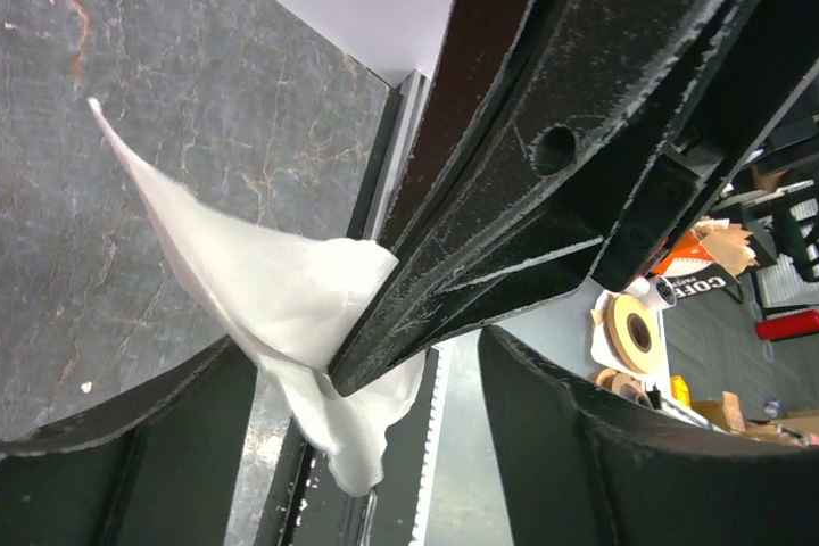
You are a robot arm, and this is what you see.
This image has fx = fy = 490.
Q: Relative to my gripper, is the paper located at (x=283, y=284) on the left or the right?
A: Left, as far as I can tell.
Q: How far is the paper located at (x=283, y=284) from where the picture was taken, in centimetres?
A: Approximately 11.6cm.
